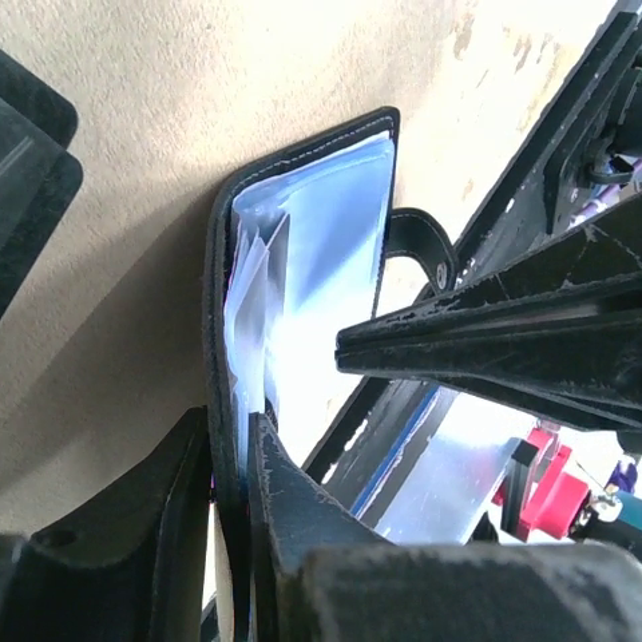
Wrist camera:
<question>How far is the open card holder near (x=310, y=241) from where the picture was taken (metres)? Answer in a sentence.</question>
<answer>It's 0.176 m away.</answer>
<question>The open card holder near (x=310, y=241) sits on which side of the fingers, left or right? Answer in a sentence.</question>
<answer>For the open card holder near (x=310, y=241), it's right.</answer>
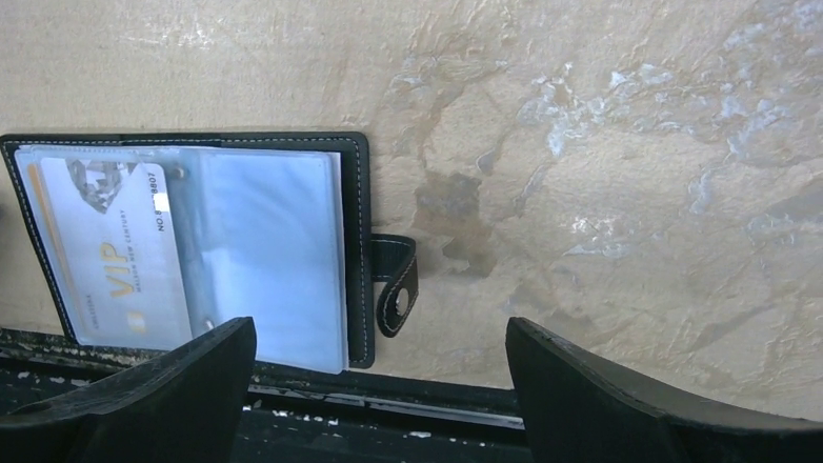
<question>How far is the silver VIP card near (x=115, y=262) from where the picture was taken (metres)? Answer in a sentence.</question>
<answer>It's 0.198 m away.</answer>
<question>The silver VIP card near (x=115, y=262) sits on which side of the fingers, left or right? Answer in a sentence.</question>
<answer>For the silver VIP card near (x=115, y=262), it's left.</answer>
